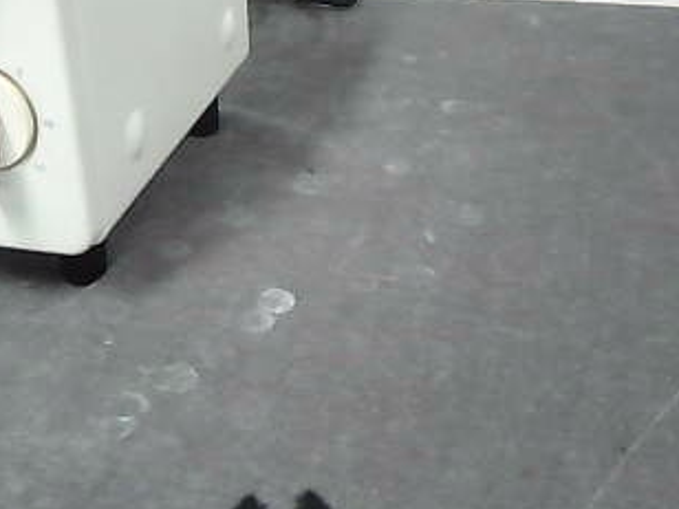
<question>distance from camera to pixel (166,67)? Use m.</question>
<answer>About 0.392 m</answer>
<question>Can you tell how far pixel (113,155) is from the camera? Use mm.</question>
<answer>About 351 mm</answer>
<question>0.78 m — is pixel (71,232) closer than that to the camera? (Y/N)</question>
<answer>Y</answer>
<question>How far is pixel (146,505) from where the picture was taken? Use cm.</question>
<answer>About 28.2 cm</answer>
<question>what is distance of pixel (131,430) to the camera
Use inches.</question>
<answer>About 12.1 in</answer>
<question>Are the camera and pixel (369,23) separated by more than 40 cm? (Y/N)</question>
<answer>Y</answer>
